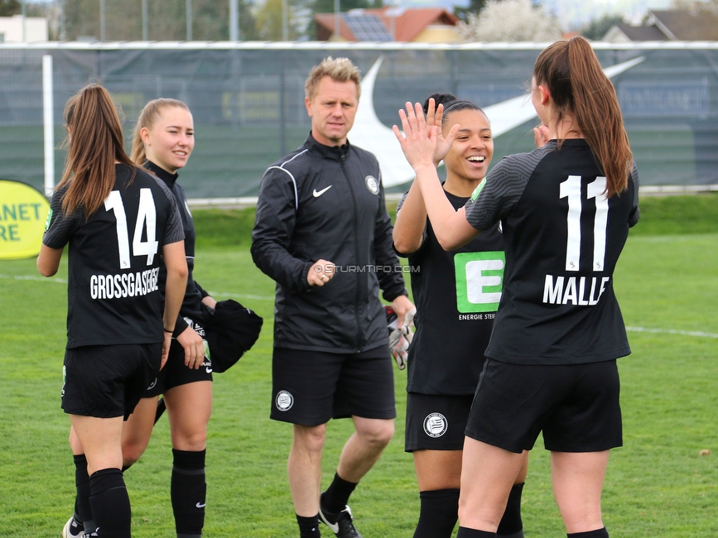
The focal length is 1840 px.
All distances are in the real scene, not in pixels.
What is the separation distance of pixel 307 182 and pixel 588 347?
2.89 m

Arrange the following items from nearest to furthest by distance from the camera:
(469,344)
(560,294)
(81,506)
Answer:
1. (560,294)
2. (469,344)
3. (81,506)

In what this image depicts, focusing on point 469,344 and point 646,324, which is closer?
point 469,344

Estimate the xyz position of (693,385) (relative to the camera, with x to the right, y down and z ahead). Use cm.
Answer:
(246, 86, 1349)

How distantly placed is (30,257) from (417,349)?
19.8 meters

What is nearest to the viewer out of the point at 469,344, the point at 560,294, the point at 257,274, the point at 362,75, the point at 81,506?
the point at 560,294

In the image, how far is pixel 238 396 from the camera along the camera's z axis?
13153 mm

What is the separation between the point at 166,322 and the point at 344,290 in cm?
96

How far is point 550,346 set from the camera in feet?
17.0

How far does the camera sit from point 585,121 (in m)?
5.11

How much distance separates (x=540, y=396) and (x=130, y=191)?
6.82ft

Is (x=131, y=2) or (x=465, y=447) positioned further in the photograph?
(x=131, y=2)

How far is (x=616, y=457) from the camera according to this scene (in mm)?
10336

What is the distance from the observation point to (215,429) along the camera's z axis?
11.5 m

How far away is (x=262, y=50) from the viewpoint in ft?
96.1

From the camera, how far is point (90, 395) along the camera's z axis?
254 inches

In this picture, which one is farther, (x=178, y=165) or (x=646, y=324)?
(x=646, y=324)

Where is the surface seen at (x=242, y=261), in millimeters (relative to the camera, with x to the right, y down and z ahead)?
(-1626, -98, 25571)

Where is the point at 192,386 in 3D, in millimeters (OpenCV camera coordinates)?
(-714, 506, 7879)

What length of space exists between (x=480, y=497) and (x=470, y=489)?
1.8 inches

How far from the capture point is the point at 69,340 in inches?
261

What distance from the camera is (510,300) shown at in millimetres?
5306

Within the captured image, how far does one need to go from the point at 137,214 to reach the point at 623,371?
8.31 metres
